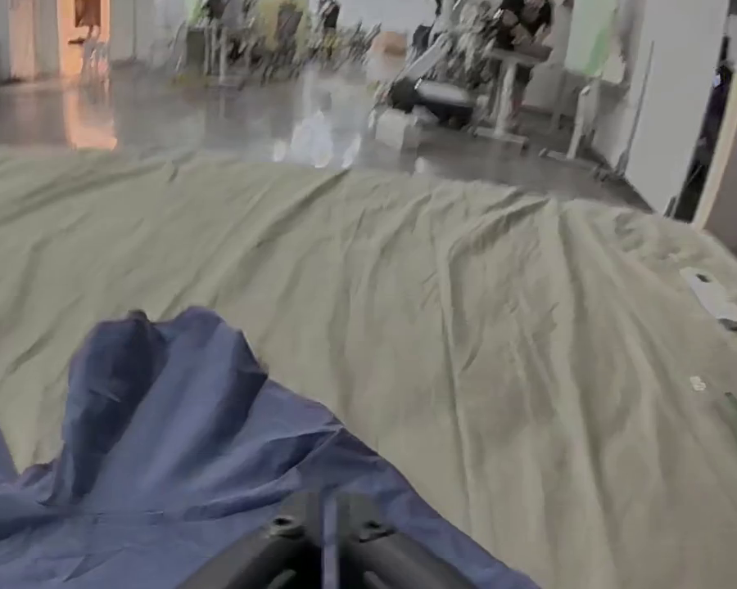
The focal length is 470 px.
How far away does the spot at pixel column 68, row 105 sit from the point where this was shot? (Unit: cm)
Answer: About 393.6 cm.
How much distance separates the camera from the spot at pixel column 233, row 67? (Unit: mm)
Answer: About 5182 mm.
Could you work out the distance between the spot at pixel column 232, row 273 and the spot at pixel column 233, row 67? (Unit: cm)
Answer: About 569.4 cm.
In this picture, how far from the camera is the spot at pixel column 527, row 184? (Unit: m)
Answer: About 2.669 m.
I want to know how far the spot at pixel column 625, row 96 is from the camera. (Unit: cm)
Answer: About 298.7 cm.
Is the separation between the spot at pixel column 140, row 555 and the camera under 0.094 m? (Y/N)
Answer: N.
